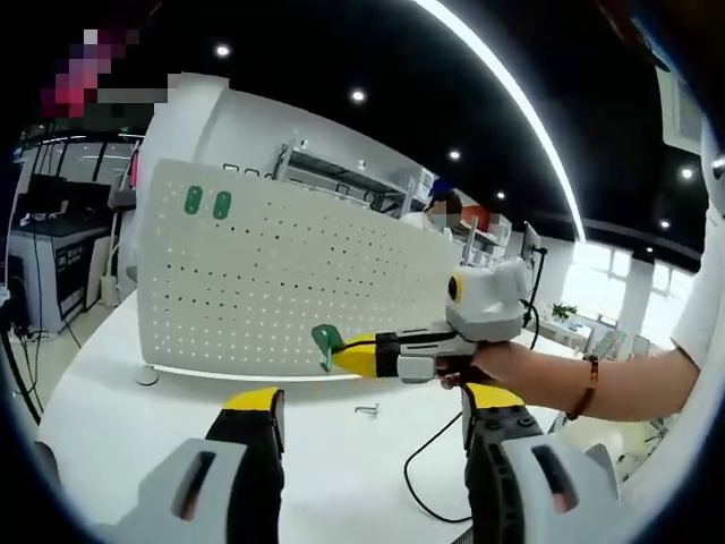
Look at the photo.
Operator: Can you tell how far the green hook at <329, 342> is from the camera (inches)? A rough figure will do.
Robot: Depth: 8 in.
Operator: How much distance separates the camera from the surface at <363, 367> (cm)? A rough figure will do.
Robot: Close to 20 cm.
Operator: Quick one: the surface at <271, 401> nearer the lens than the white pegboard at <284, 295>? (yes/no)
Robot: Yes
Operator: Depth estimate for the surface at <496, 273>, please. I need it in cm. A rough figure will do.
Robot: 19 cm, roughly.
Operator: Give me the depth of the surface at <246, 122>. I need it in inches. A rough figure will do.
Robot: It's roughly 82 in from the lens.
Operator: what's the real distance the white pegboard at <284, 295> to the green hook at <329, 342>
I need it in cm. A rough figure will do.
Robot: Straight line: 23 cm.
